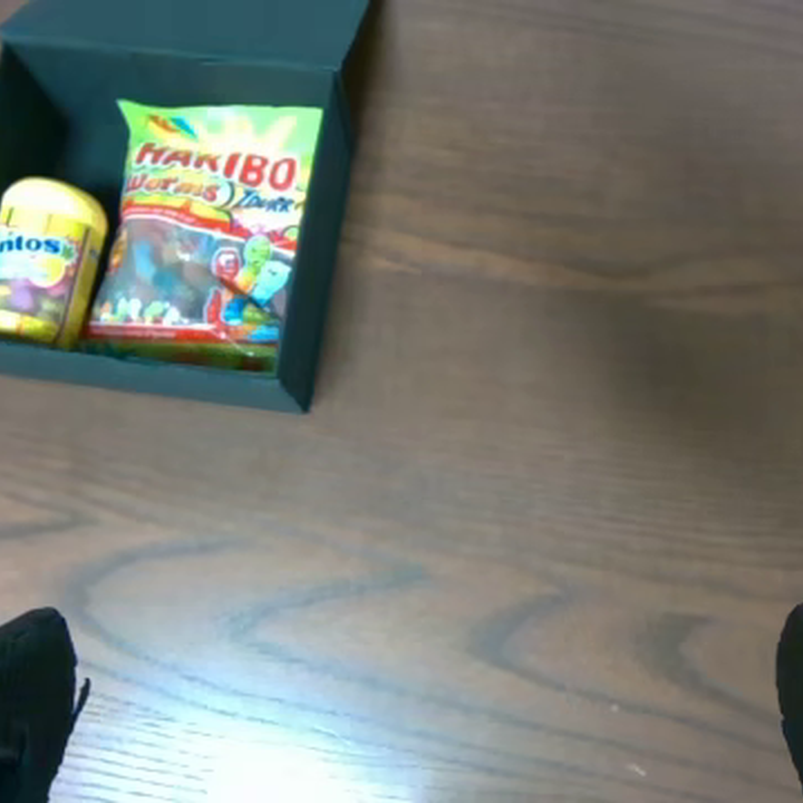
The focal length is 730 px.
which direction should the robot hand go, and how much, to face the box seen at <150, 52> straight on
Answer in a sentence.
Move 15.0 cm to the left and 8.0 cm up to align with the box seen at <150, 52>.
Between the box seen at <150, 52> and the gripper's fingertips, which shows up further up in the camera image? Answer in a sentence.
In the camera image, the box seen at <150, 52> appears further up.
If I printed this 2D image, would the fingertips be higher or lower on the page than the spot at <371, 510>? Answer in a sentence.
The fingertips are lower in the 2D image.
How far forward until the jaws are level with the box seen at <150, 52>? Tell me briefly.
Around 37.3 cm to go.
